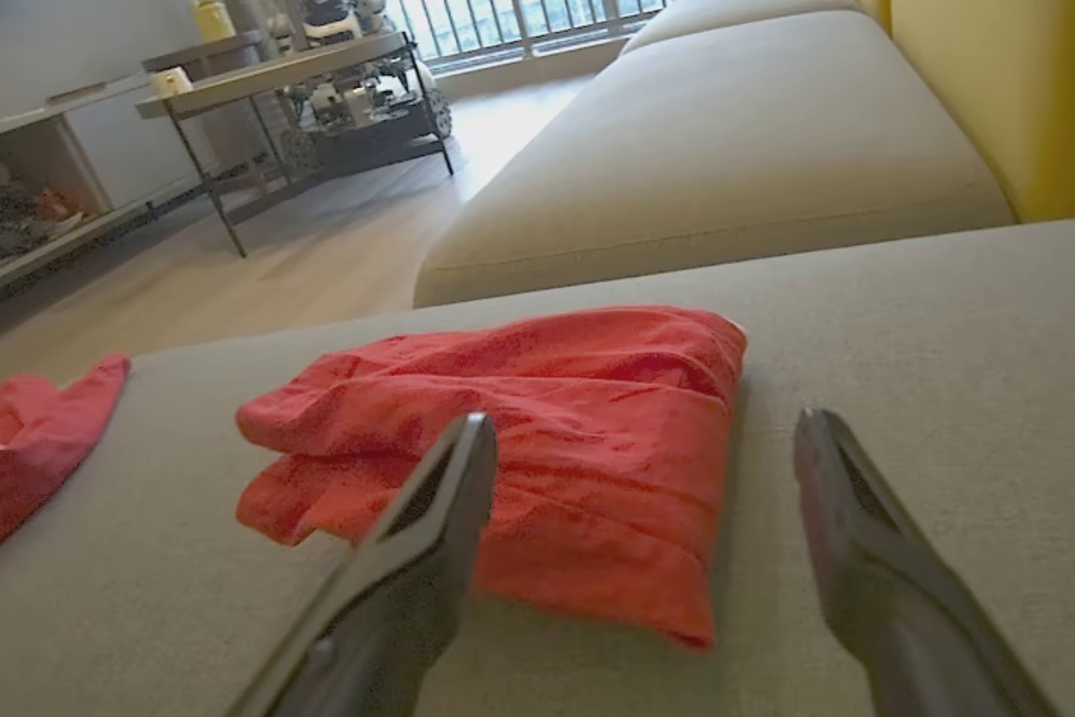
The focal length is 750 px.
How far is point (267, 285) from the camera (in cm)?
193.3
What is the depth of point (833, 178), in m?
0.652
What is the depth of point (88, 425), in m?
0.441
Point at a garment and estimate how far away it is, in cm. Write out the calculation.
Position in the image: (601, 382)
Opposite edges: (240, 428), (722, 482)
Size in pixels = sqrt((722 - 240)^2 + (482 - 428)^2) = 485 px
Actual size: about 16.3 cm
Distance from the camera = focal length * actual size / size in pixels = 750 * 16.3 / 485 = 25.2 cm
